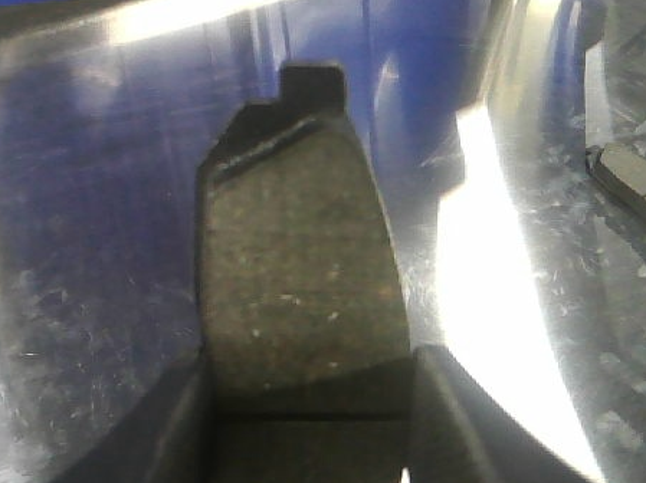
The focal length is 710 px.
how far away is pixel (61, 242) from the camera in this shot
Roughly 41 cm from the viewpoint.
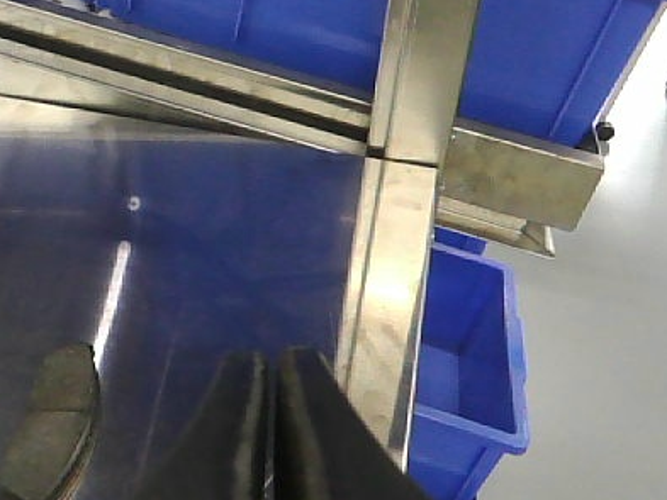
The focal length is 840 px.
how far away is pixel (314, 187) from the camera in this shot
Roughly 63 cm from the viewpoint.
